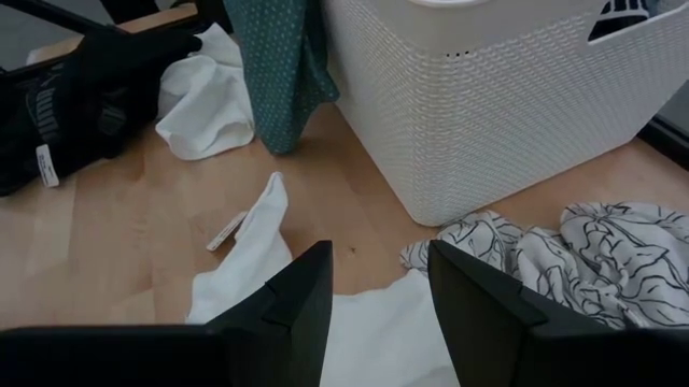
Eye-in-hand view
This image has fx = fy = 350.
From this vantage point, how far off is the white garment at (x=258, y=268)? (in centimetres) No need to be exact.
29 cm.

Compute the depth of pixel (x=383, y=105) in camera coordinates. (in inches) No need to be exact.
11 in.

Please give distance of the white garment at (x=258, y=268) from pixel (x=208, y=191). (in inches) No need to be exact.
6 in.

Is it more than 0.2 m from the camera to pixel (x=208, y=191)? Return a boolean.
True

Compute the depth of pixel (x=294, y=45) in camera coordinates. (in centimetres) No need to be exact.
30 cm.

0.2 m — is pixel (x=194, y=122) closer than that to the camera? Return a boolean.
False

